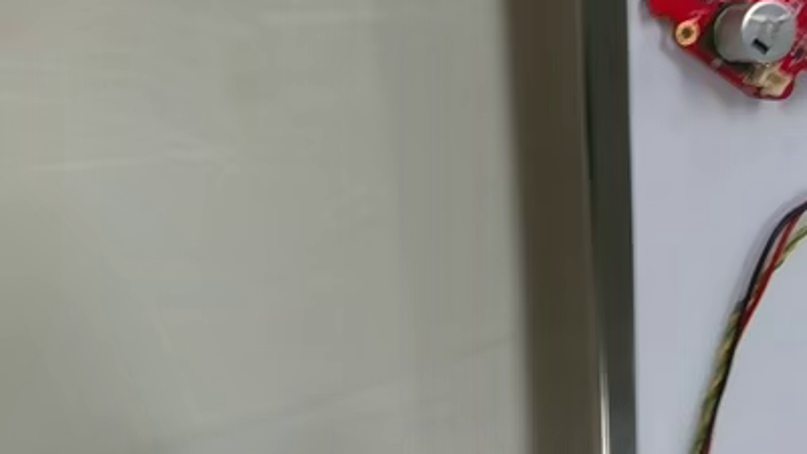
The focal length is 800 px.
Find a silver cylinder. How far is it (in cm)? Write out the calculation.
Position in the image: (761, 29)
Edges: (715, 31), (795, 31)
Apparent span = 795 - 715 = 80 px
Real span ≈ 2.0 cm
Depth = focal length * real span / apparent span = 800 * 2.0 / 80 = 20.0 cm
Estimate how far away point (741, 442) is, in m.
0.270
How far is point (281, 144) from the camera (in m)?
0.186
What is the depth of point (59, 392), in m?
0.179
